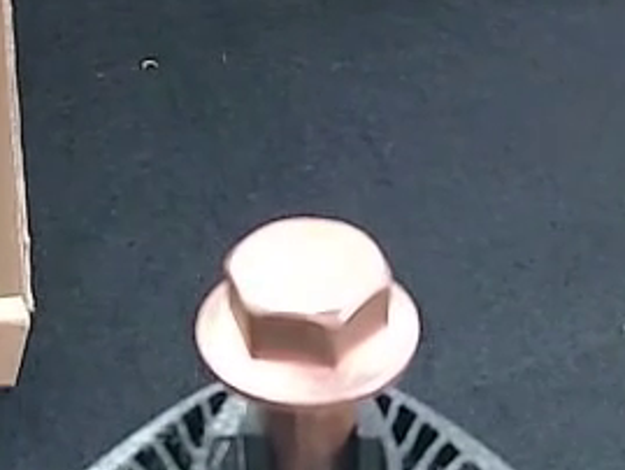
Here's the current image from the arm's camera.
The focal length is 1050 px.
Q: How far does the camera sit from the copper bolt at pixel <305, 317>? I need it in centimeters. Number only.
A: 10.2
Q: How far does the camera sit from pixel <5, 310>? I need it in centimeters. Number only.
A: 24.5
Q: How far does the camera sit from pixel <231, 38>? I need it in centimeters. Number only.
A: 35.9
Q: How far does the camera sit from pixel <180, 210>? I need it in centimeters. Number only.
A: 31.6
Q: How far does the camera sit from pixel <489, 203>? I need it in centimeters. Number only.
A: 35.0
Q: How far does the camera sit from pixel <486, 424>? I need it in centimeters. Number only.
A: 30.2
